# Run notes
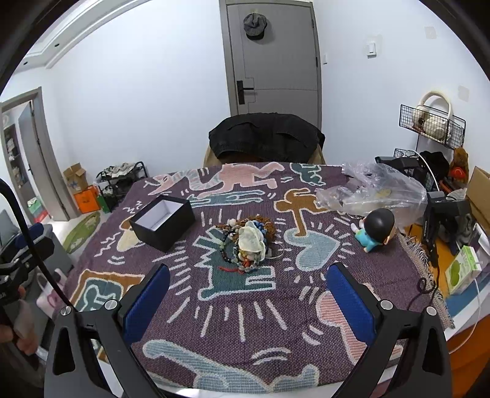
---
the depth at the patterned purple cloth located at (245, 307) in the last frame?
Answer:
Roughly 26.1 centimeters.
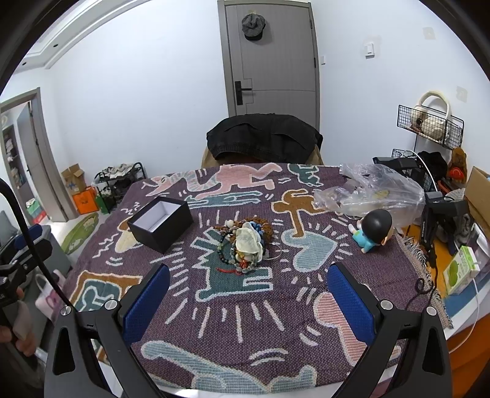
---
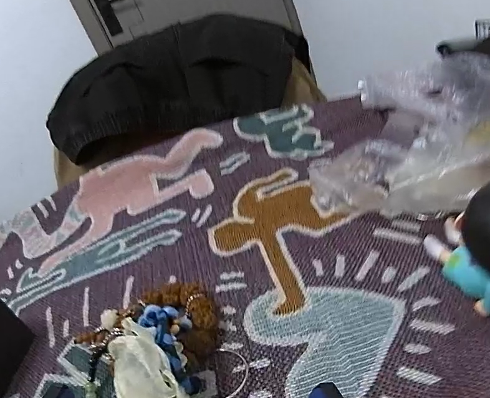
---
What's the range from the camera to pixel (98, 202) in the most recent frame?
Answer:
Close to 48.8 centimeters.
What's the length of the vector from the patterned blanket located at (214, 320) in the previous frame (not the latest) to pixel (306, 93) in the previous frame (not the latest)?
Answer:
Around 191.4 centimeters.
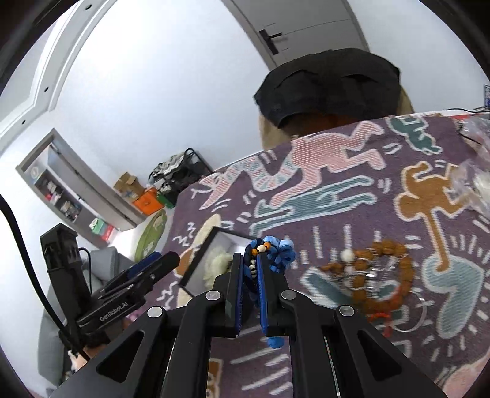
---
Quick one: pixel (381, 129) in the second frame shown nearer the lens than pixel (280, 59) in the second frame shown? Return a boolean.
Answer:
True
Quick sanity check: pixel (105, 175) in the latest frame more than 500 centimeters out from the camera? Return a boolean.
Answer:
False
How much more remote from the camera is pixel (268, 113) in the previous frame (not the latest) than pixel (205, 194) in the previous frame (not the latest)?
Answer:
Roughly 8.0 centimeters farther from the camera.
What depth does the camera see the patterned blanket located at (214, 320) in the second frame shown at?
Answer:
24.2 centimeters, roughly.
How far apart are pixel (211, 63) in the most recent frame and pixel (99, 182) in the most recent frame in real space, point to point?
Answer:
Roughly 215.4 centimeters.
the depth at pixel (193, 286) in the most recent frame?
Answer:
Close to 27.9 centimeters.
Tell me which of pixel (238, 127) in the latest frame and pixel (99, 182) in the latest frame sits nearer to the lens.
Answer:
Pixel (238, 127) in the latest frame, I think.
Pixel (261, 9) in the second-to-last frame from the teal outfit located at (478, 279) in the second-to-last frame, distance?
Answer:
approx 170.0 centimeters
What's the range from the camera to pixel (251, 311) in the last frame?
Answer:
That's 24.2 centimeters.
